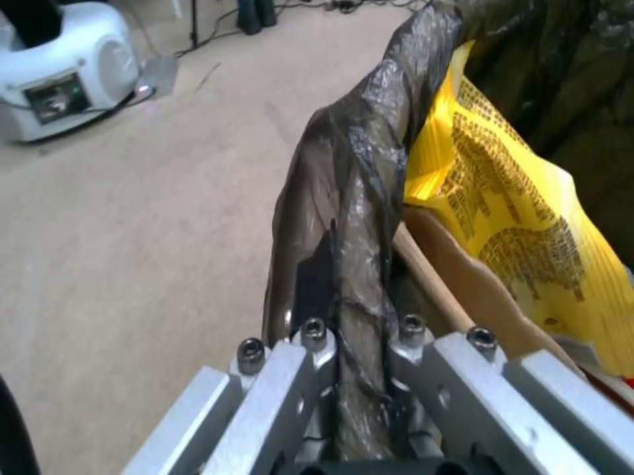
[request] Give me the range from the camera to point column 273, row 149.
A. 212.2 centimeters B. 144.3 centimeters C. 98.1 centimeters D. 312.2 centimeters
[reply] C
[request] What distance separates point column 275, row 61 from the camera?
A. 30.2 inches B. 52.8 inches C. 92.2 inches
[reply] B
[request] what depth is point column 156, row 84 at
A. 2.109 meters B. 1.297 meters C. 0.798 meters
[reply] B
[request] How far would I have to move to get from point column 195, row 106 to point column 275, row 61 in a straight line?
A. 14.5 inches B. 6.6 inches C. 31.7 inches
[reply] A
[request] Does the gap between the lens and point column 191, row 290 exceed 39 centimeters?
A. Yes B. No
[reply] A
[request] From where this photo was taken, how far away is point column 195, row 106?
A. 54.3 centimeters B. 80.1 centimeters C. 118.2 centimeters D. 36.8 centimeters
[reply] C
